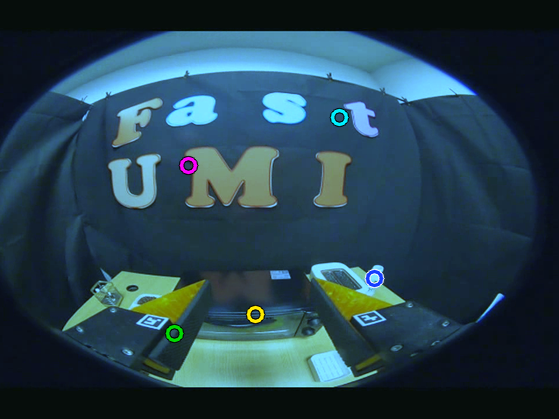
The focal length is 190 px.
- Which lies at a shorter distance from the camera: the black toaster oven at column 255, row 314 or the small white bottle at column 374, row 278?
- The black toaster oven.
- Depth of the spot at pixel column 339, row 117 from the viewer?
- 710mm.
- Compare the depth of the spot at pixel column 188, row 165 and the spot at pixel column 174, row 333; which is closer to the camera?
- The spot at pixel column 174, row 333.
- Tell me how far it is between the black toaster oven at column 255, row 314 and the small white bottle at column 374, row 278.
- 415mm.
